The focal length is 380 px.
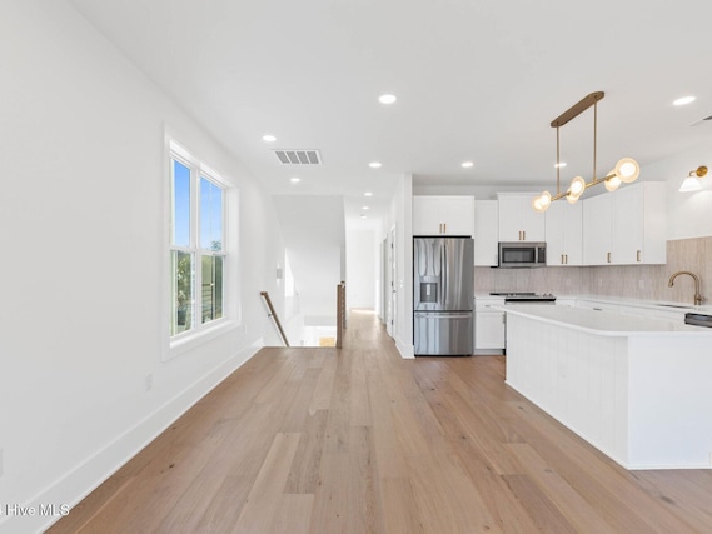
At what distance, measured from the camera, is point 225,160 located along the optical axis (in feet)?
14.5

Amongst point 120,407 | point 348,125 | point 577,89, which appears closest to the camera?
point 120,407

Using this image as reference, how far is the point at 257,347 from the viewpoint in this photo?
5702 millimetres

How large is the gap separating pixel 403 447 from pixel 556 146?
362 centimetres

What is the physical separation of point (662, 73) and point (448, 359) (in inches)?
155

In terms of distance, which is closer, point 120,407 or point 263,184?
point 120,407

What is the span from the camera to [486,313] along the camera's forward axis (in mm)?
5622

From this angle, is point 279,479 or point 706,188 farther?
point 706,188

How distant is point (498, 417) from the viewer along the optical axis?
3.23 meters

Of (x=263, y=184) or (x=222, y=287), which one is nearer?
(x=222, y=287)

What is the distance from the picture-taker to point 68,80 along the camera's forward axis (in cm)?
202

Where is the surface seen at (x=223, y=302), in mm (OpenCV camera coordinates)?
(-1672, 442, 4729)

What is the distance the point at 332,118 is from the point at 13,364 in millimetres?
2840

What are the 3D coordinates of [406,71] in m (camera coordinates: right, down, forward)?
(0.35, -1.38, 2.65)

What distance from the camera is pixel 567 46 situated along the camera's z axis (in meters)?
2.35

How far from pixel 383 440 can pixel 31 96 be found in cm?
290

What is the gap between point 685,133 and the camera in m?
3.81

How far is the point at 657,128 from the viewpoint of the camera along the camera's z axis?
12.0 feet

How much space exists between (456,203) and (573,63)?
313 centimetres

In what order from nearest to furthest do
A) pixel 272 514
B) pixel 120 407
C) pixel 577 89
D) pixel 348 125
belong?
pixel 272 514 < pixel 120 407 < pixel 577 89 < pixel 348 125

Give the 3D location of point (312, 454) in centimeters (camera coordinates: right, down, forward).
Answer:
(-30, 128, 256)

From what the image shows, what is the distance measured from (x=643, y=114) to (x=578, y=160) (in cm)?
145

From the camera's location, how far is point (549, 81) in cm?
279
